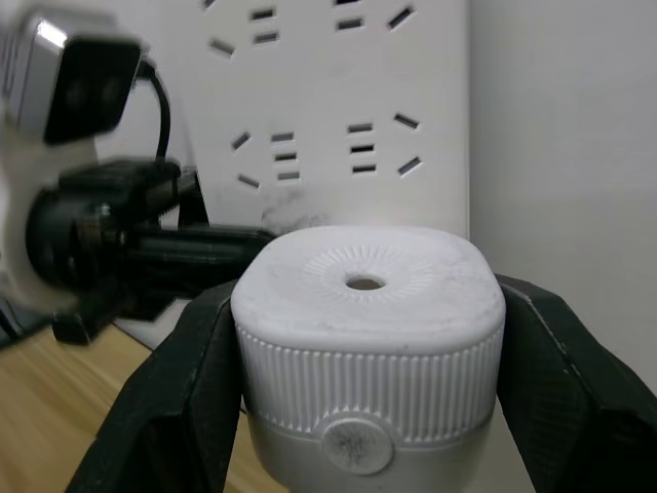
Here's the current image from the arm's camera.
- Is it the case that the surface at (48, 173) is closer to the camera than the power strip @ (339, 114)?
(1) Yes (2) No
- (2) No
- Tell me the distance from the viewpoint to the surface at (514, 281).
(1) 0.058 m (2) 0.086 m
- (2) 0.086 m
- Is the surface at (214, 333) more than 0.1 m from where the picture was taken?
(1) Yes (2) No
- (2) No
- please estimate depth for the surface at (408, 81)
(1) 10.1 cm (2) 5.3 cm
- (1) 10.1 cm
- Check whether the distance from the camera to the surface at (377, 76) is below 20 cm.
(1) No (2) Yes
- (2) Yes
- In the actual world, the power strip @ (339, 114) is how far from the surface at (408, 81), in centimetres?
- 1.9 cm
